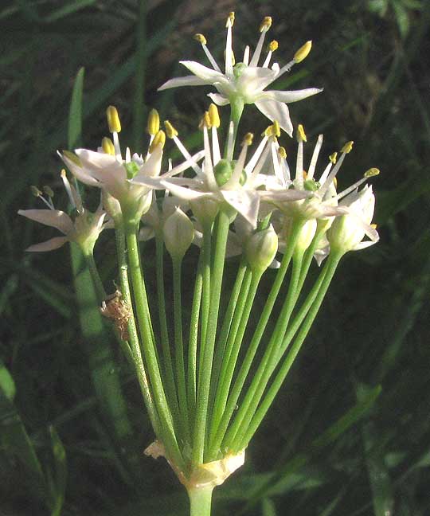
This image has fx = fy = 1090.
1. How far off is the stamen located at (229, 45) from whoever took this picture?
A) 2.1 in B) 3.6 in C) 6.3 in
B) 3.6 in
2. Please tell me the depth of the flower petal located at (291, 95) as seen from the camera.
A) 3.4 in B) 15.6 in C) 7.3 in
A) 3.4 in
3. Tell me the distance from the viewpoint to the green stem located at (211, 339).
A) 3.0 in B) 4.9 in C) 1.9 in
A) 3.0 in
4. Distance from the white flower located at (226, 177) to the flower bud located at (354, 223)?
0.4 in.
5. Find the depth of the flower bud located at (354, 223).
A) 3.3 in B) 1.9 in C) 1.1 in
A) 3.3 in
6. How far is the white flower located at (226, 177) from me, looking through this camera?
A) 3.1 in B) 6.0 in C) 1.6 in D) 0.8 in
A) 3.1 in
